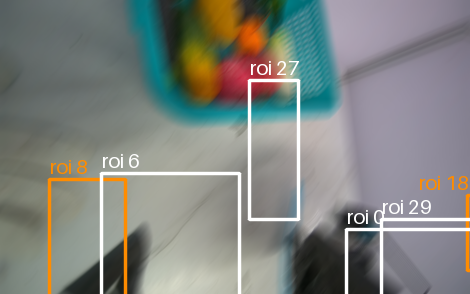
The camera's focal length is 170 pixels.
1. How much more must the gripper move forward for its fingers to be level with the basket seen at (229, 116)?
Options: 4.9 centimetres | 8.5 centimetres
8.5 centimetres
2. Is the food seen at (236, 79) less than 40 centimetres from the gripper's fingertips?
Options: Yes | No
Yes
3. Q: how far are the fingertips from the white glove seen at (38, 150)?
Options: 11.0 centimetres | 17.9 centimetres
17.9 centimetres
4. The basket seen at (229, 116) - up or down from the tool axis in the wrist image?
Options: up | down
up
